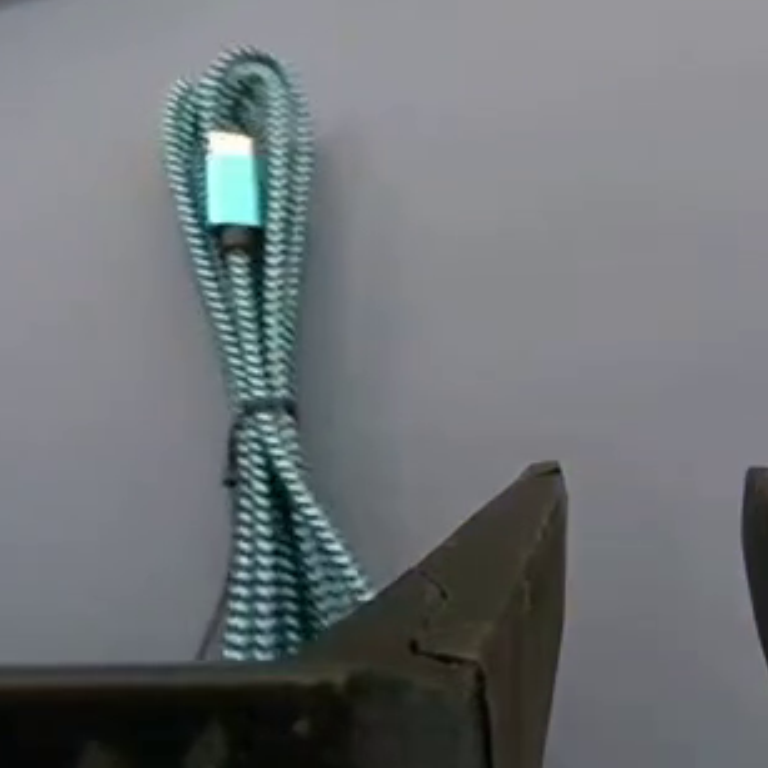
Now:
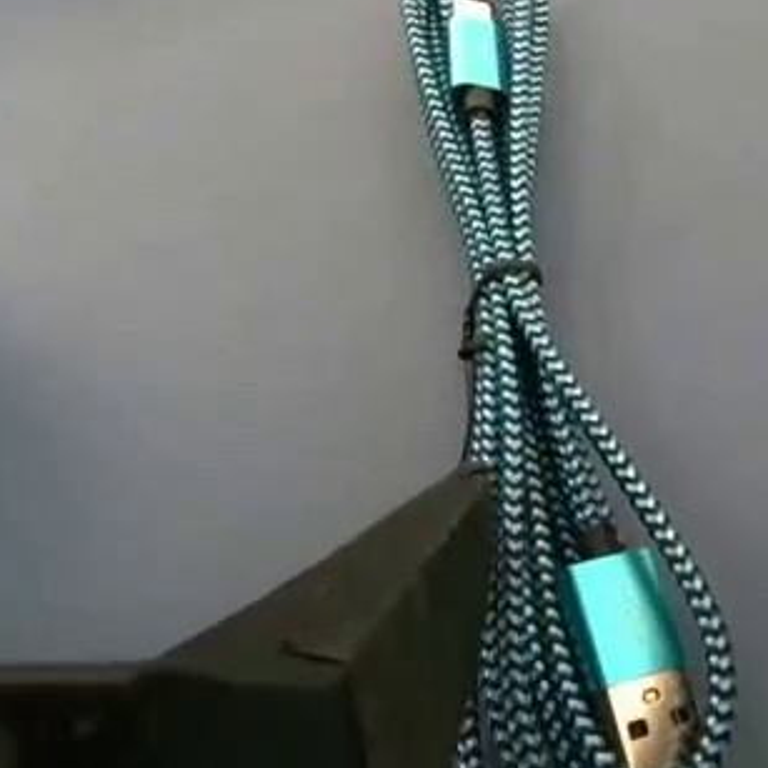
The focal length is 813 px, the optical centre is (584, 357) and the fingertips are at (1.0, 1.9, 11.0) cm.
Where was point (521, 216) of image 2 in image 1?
[277, 352]
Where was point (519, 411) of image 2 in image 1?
[271, 544]
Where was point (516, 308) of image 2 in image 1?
[268, 445]
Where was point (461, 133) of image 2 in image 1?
[219, 269]
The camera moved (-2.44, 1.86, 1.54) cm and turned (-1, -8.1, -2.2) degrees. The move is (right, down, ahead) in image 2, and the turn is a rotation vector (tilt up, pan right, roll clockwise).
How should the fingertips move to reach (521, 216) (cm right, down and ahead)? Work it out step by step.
In image 1: (277, 352)
Lens distortion: small
Corrected for the turn = (277, 352) rotated by (1, 8.1, 2.2) degrees = (403, 329)
Disparity in x = 403 − 521 = -118 px
Pixels from centre = 403 − 584 = -181 px
Depth = (focal length × move right − pixels from centre × move ahead) ÷ disparity = (813 × (-2.44) − (-181) × 1.54) ÷ (-118) = (-1983.72 − (-278.74)) ÷ (-118) = -1704.98 ÷ (-118) = 14.4 cm
Right of the camera = (x − centre x) × depth ÷ focal length = (521 − 584) × 14.4 ÷ 813 = -1.1 cm
Down from the camera = (y − centre y) × depth ÷ focal length = (216 − 357) × 14.4 ÷ 813 = -2.5 cm
Offset = (right, down, depth) − fingertips = (-1.1, -2.5, 14.4) − (1.0, 1.9, 11.0) = (-2.1, -4.4, 3.4) cm
If I closed now, would that point be between the fingertips? no
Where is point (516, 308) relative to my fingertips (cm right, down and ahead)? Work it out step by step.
In image 1: (268, 445)
Lens distortion: small
Corrected for the turn = (268, 445) rotated by (1, 8.1, 2.2) degrees = (392, 418)
Disparity in x = 392 − 516 = -124 px
Pixels from centre = 392 − 584 = -192 px
Depth = (focal length × move right − pixels from centre × move ahead) ÷ disparity = (813 × (-2.44) − (-192) × 1.54) ÷ (-124) = (-1983.72 − (-295.68)) ÷ (-124) = -1688.04 ÷ (-124) = 13.6 cm
Right of the camera = (x − centre x) × depth ÷ focal length = (516 − 584) × 13.6 ÷ 813 = -1.1 cm
Down from the camera = (y − centre y) × depth ÷ focal length = (308 − 357) × 13.6 ÷ 813 = -0.8 cm
Offset = (right, down, depth) − fingertips = (-1.1, -0.8, 13.6) − (1.0, 1.9, 11.0) = (-2.1, -2.7, 2.6) cm
If I closed now, would that point be between the fingertips? no
